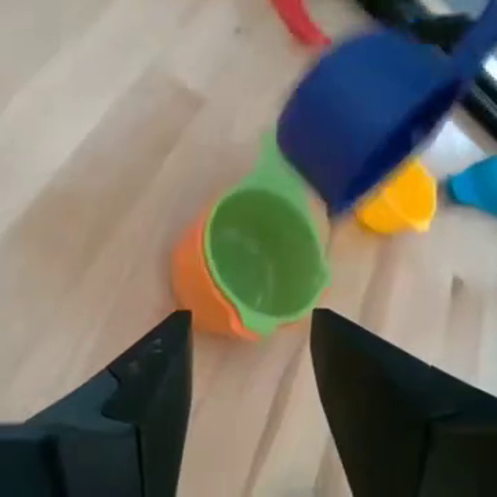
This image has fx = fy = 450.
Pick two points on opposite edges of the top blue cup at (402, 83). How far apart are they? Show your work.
True span: about 4.7 cm
Endpoints: (357, 38), (440, 121)
Apparent span = sqrt((440 - 357)^2 + (121 - 38)^2) = 117 px
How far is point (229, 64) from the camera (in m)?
0.368
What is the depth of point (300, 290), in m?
0.267
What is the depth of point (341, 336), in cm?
8.6
